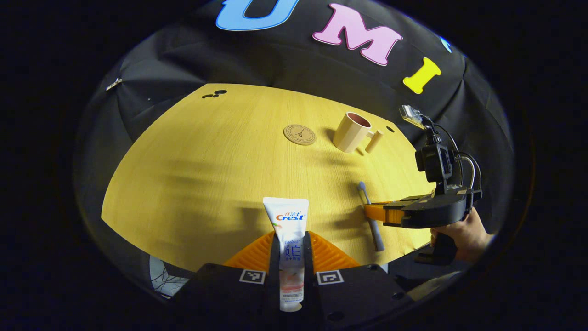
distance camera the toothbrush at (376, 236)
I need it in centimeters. About 23.6 centimeters
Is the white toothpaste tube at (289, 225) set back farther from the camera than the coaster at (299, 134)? No
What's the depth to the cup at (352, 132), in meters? About 0.343 meters
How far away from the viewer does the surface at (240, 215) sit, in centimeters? About 21.0 centimeters
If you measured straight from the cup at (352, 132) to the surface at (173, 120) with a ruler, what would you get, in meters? About 0.507 meters
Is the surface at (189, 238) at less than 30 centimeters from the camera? Yes
